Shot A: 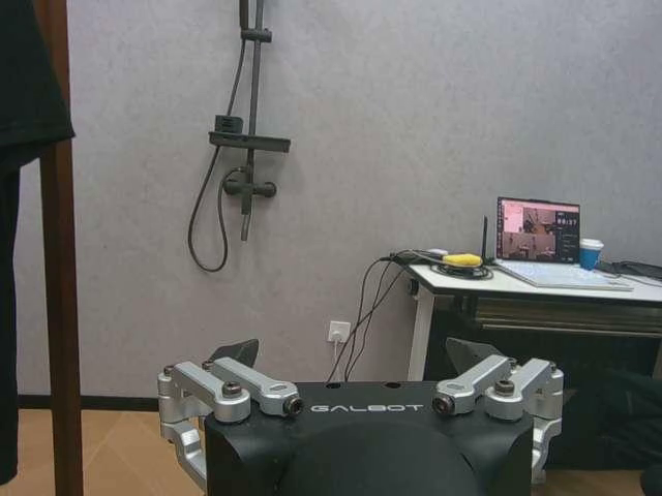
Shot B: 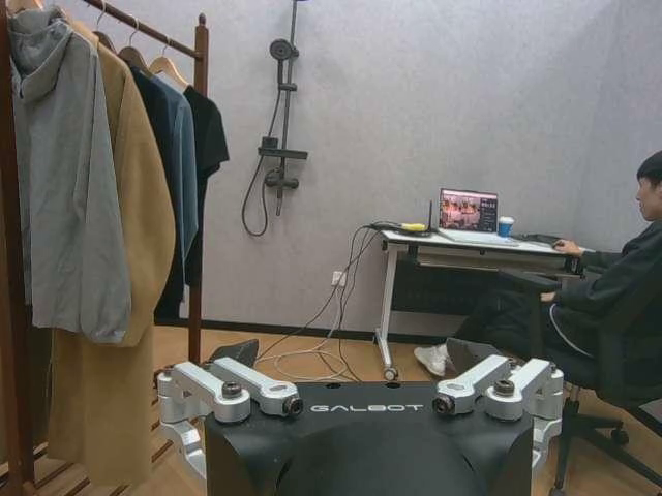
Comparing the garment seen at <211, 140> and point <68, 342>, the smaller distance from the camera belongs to point <68, 342>.
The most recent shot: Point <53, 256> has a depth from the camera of 3 ft.
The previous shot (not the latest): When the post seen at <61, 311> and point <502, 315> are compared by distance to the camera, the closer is the post seen at <61, 311>.
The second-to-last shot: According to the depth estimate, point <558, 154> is 5 ft from the camera.
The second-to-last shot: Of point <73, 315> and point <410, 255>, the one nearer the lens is point <73, 315>.
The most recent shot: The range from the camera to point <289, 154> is 7 ft.
